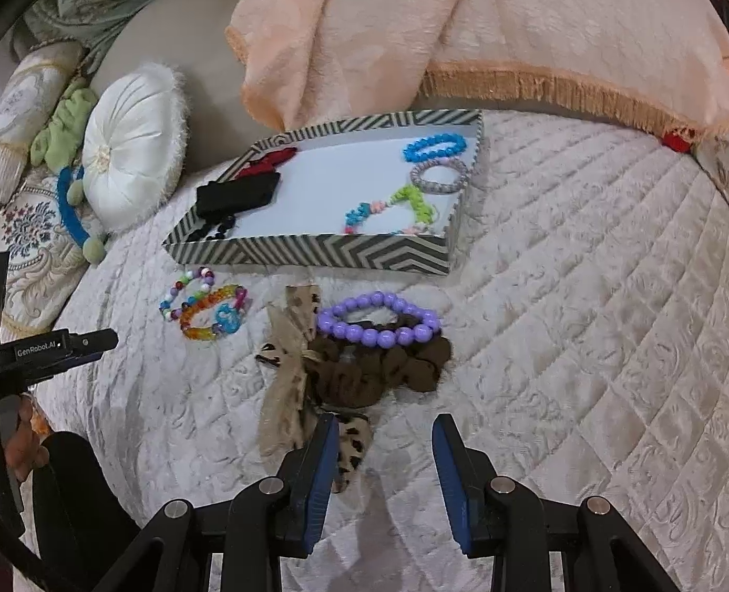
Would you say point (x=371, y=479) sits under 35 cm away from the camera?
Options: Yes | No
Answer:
Yes
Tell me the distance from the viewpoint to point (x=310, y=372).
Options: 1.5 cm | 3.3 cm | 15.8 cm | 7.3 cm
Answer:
15.8 cm
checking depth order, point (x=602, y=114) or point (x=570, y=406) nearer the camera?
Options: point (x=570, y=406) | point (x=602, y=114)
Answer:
point (x=570, y=406)
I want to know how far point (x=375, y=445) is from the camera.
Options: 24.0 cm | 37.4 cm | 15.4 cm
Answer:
15.4 cm
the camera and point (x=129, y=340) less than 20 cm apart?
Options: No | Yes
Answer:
No
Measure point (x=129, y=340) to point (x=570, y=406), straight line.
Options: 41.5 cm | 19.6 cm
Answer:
41.5 cm
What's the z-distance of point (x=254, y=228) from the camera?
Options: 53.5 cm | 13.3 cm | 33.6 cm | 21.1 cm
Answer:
33.6 cm
